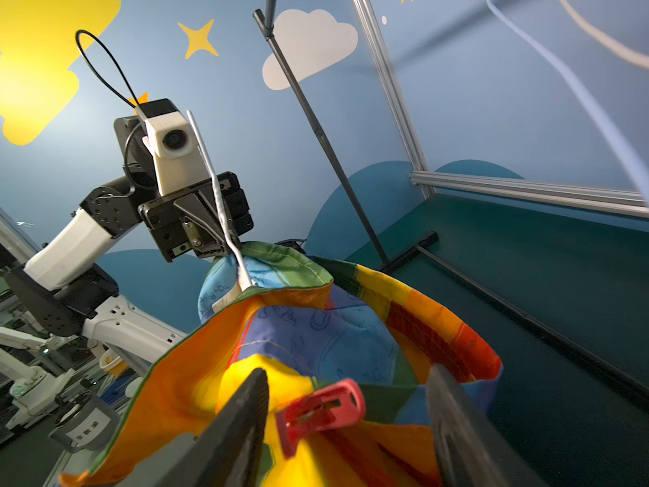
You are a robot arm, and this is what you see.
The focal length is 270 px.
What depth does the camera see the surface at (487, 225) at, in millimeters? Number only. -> 669
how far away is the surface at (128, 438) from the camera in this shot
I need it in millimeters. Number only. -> 156
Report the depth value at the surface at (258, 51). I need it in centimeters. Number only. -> 74.2
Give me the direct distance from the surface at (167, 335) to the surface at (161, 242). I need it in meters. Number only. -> 0.299
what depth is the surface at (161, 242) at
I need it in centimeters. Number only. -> 29.7
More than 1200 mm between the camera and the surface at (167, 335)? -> No.
